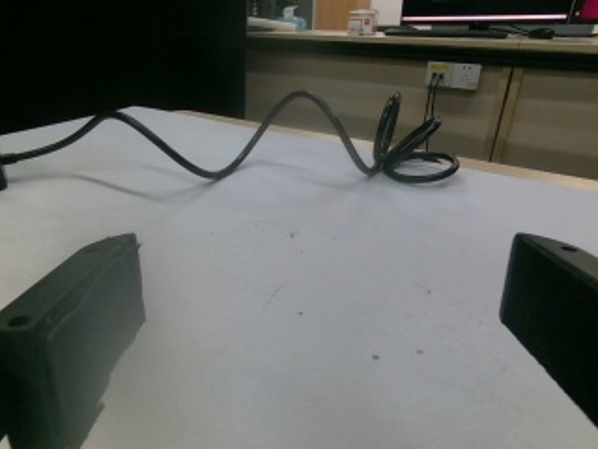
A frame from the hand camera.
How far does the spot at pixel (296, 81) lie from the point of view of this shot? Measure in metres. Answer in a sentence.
That's 1.64 m.
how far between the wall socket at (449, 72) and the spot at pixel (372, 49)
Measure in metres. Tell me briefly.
Estimated: 0.28 m.
